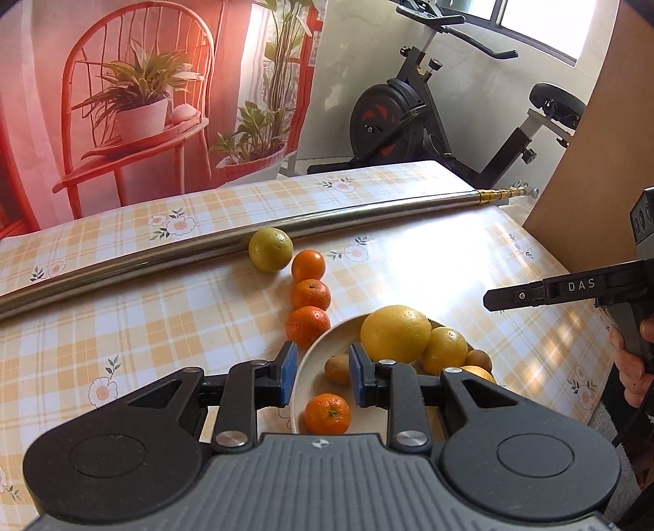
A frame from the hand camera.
Distance of point <510, 190> from camera < 400 millimeters? Return a boolean.
false
Distance of point <83, 385> from camera < 110 millimeters? Return a boolean.
false
Distance of point <235, 62> from camera < 500 millimeters? Return a boolean.
false
Distance of point <515, 239> from camera < 700 millimeters? Return a boolean.
true
Distance of point <227, 259> from camera < 250 millimeters? Return a boolean.
false
